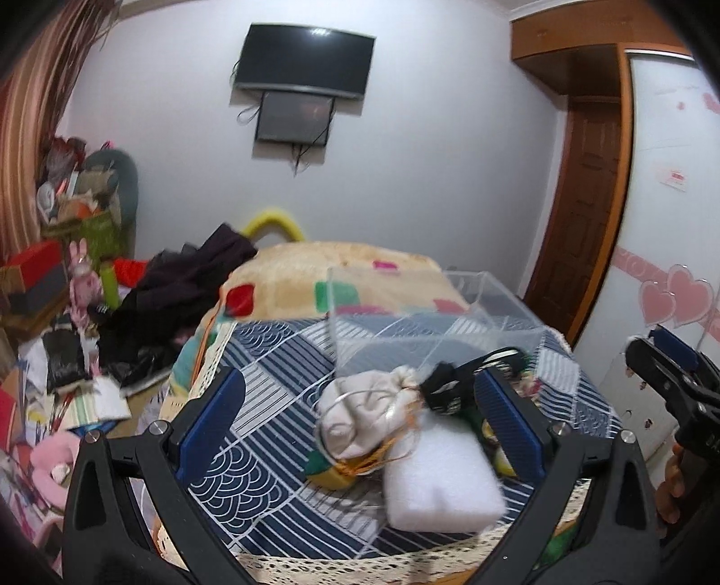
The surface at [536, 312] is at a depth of 2.02 m.
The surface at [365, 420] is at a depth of 0.17 m.
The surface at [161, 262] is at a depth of 0.77 m.
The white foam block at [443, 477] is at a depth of 0.14 m.
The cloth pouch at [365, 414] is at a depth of 0.17 m.
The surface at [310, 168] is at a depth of 1.43 m.
